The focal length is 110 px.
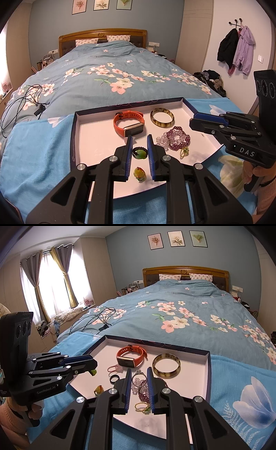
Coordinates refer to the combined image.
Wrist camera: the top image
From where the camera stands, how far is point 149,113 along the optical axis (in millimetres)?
270

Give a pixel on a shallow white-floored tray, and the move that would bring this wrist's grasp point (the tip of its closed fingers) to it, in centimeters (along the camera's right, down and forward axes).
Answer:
[76, 138], offset (-12.4, 1.9, 5.1)

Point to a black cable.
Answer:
[22,101]

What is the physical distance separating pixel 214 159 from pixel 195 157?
53 mm

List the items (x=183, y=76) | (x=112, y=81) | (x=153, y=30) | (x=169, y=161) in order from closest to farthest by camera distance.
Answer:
(x=169, y=161) < (x=112, y=81) < (x=183, y=76) < (x=153, y=30)

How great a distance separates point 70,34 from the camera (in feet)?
4.289

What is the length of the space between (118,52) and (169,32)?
1.492m

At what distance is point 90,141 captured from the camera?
0.624ft

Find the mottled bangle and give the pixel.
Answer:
(162, 117)

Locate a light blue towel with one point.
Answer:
[38,148]

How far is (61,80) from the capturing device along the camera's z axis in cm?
55.5

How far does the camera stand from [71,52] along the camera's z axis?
119.7 cm

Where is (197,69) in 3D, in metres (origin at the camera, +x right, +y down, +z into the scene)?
(1.151, -0.829, 1.760)

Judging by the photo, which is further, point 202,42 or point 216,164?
point 202,42

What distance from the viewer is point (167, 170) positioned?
0.069 m

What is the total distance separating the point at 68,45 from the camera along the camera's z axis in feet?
4.592

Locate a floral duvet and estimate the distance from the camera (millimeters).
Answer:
(103, 81), 476 millimeters

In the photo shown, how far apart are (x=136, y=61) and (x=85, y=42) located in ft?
3.945

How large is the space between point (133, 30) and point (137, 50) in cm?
61.5

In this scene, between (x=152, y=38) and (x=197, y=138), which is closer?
(x=197, y=138)

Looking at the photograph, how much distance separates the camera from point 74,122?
7.49 inches

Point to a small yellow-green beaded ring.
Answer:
[184, 151]

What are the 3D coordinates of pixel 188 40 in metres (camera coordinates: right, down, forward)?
(1.074, -1.523, 1.745)
